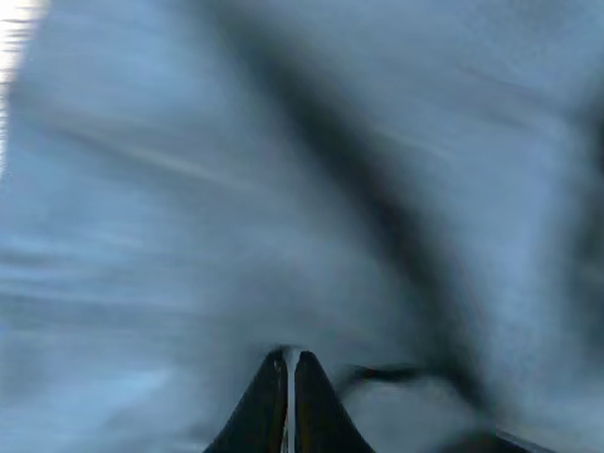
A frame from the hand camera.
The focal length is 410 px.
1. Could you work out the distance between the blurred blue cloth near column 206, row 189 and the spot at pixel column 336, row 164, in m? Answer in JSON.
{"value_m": 0.040}
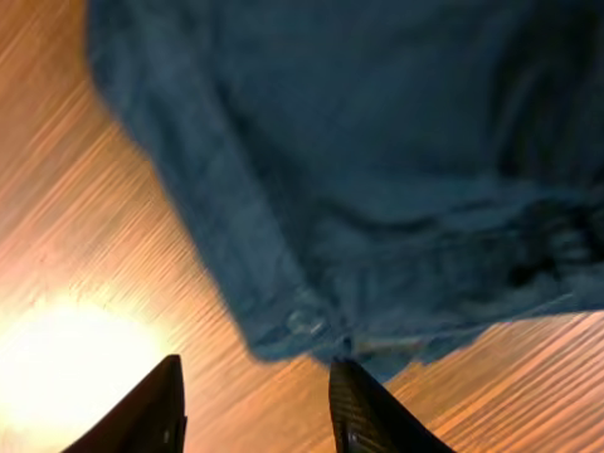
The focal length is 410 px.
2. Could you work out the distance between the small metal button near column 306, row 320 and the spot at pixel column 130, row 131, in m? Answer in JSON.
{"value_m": 0.146}
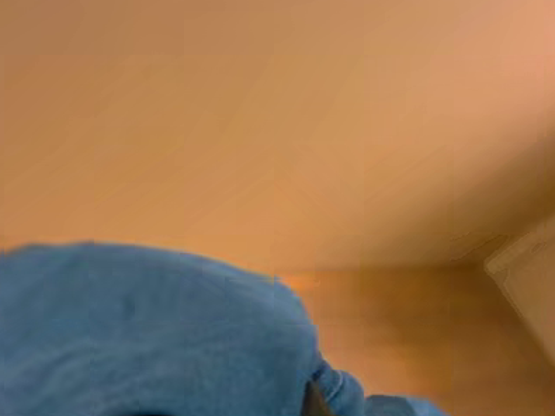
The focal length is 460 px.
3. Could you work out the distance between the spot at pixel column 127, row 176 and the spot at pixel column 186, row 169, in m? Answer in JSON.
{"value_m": 0.054}
